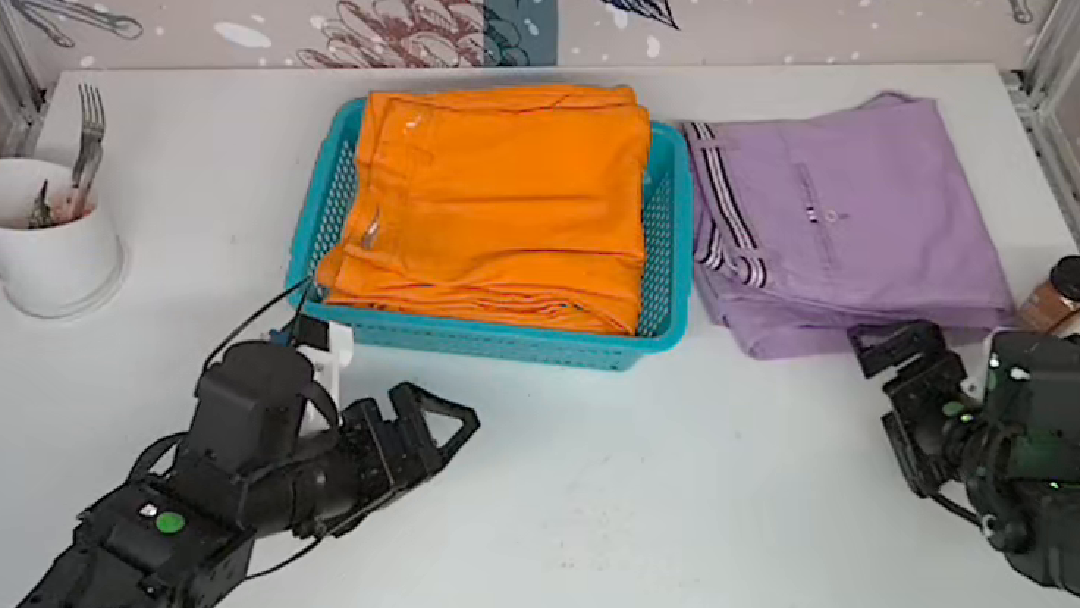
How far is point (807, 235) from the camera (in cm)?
105.6
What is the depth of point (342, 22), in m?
1.230
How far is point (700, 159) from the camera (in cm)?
112.1
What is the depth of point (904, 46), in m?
1.258
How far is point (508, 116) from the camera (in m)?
1.028
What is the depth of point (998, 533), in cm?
68.7
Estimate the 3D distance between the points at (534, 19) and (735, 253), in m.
0.371
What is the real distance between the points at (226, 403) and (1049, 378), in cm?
53.1
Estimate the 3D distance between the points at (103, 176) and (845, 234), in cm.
73.3
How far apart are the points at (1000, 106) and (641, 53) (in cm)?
41.0
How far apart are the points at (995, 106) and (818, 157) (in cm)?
26.2
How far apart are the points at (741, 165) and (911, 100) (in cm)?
22.8
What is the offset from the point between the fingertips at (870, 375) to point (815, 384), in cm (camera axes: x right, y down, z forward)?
-2.7, 2.2, 7.0
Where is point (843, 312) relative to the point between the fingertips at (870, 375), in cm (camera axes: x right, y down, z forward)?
0.9, -4.2, 9.8
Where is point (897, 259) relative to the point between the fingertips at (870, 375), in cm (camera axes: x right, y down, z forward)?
6.7, -9.2, 11.3
